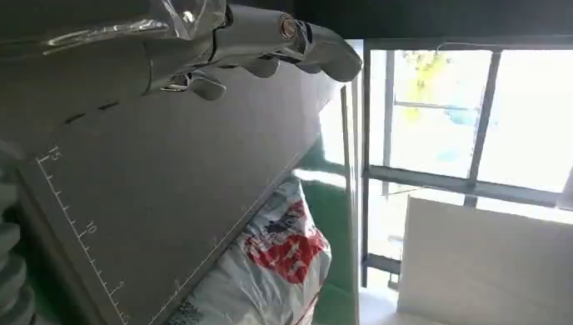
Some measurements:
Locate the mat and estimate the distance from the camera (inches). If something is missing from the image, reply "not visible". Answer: (189, 193), 8.7 inches
